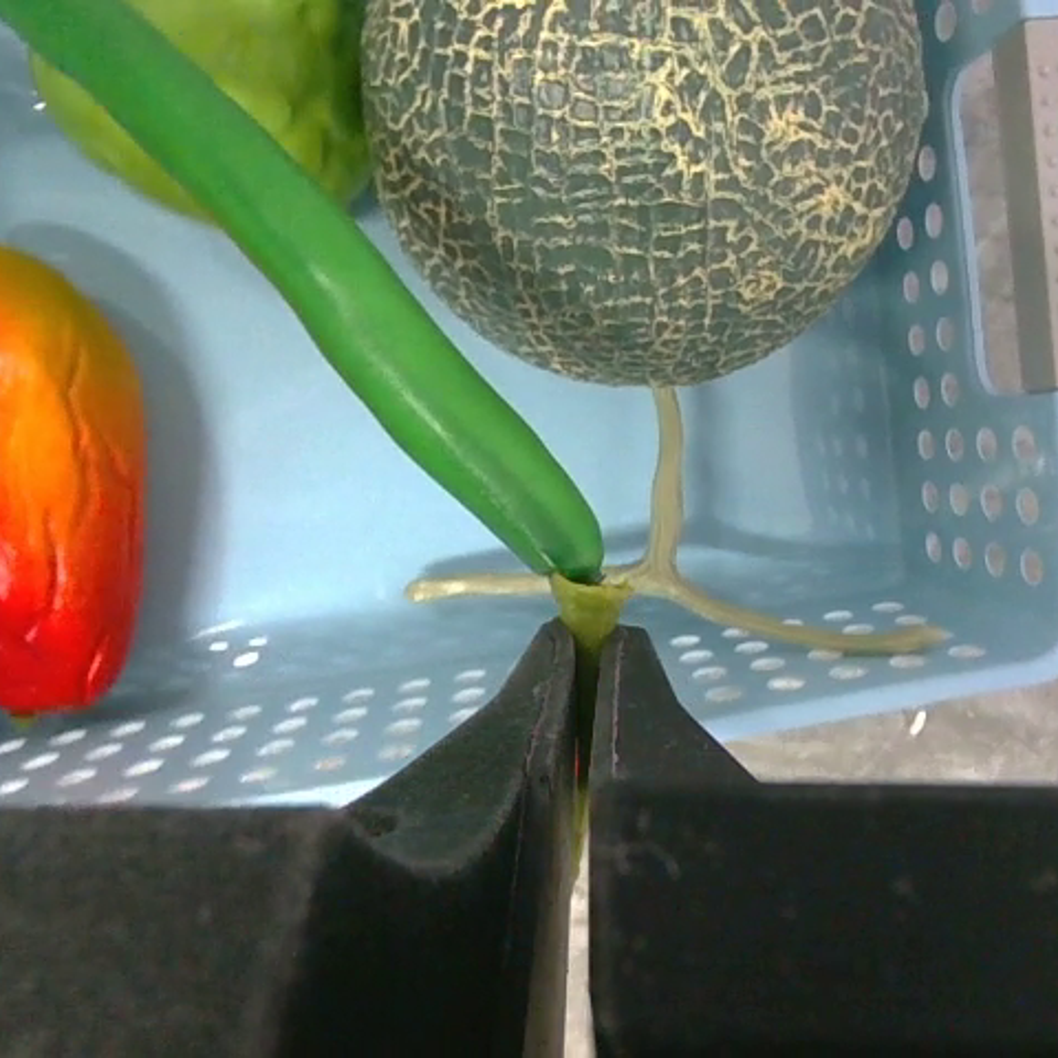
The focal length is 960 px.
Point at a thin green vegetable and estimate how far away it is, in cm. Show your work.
Position in the image: (452, 424)
Edge pixels: (282, 296), (356, 227)
Span in the image = sqrt((356 - 282)**2 + (296 - 227)**2) = 101 px
True span ~ 1.4 cm
Depth = focal length * true span / span in the image = 960 * 1.4 / 101 = 13.3 cm
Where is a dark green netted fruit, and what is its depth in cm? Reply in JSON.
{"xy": [642, 153], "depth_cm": 16.1}
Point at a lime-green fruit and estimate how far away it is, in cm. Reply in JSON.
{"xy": [272, 45], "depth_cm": 19.7}
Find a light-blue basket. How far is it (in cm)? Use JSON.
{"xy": [895, 486], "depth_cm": 29.1}
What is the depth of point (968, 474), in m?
0.254
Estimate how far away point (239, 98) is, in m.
0.197
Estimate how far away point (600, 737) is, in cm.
9.7
